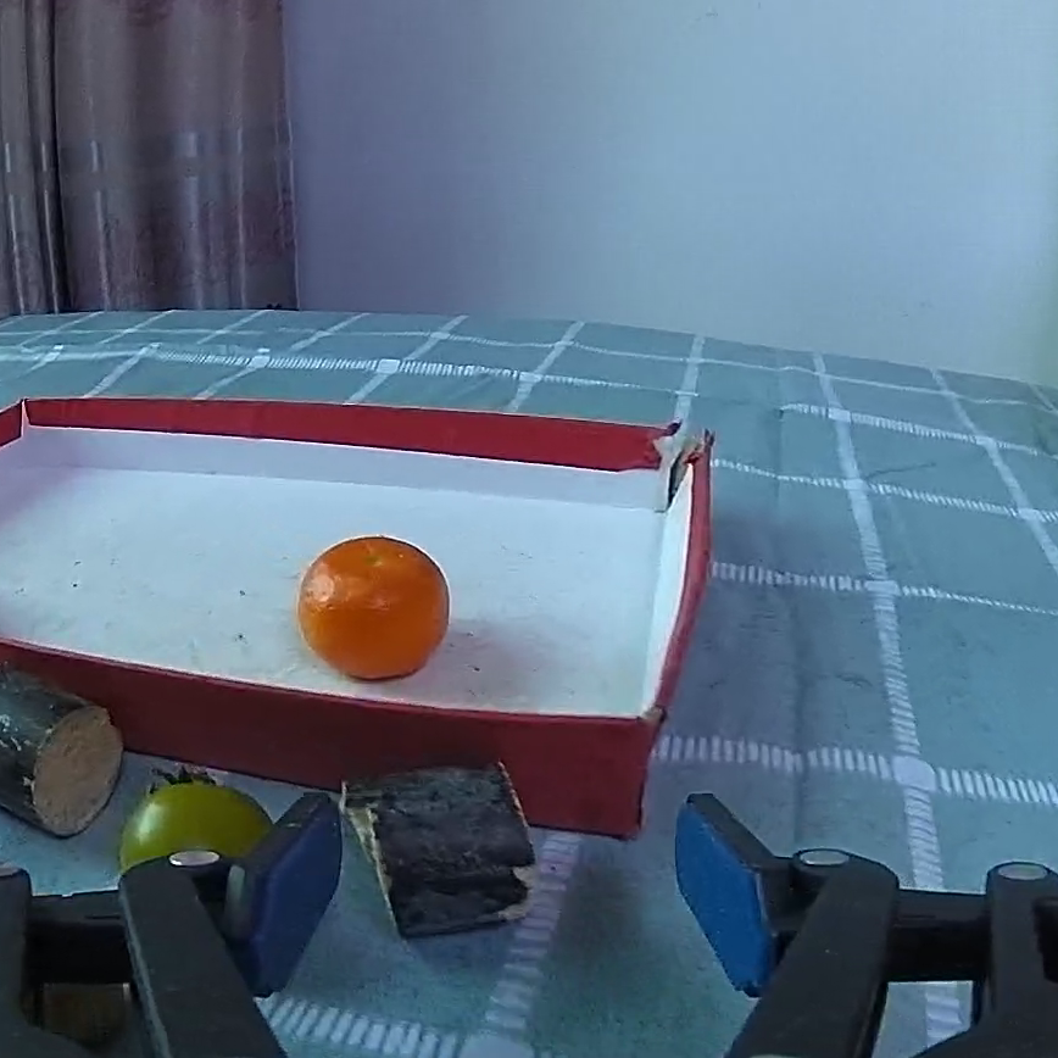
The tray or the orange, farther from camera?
the tray
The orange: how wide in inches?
1.7 inches
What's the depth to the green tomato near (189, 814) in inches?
6.7 inches
